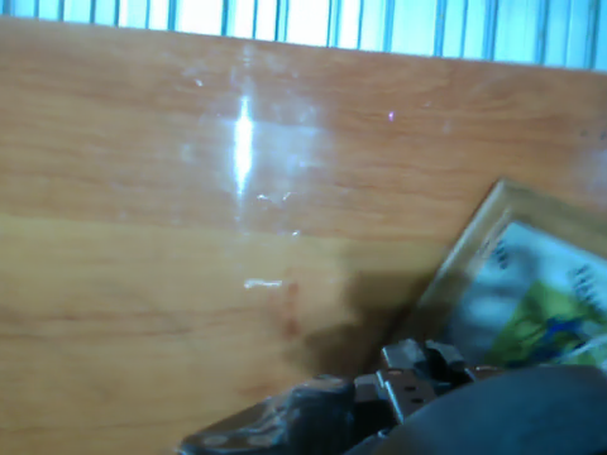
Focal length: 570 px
**So how far away from us is pixel [557, 258] in this picture? (Unit: cm) Return JSON.**
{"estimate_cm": 43.5}

**the depth at pixel [525, 38]? (Unit: cm) Return JSON.**
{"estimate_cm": 49.7}

**Tell me the distance from the viewpoint to pixel [215, 312]. (Unit: cm) Return JSON.**
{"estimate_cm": 50.0}

**Can you tell how far pixel [43, 156] is from the camera? (Unit: cm) Return JSON.**
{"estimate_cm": 49.2}

**Looking at this photo, what's the depth of pixel [139, 268]? (Unit: cm) Return JSON.**
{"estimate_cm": 49.7}

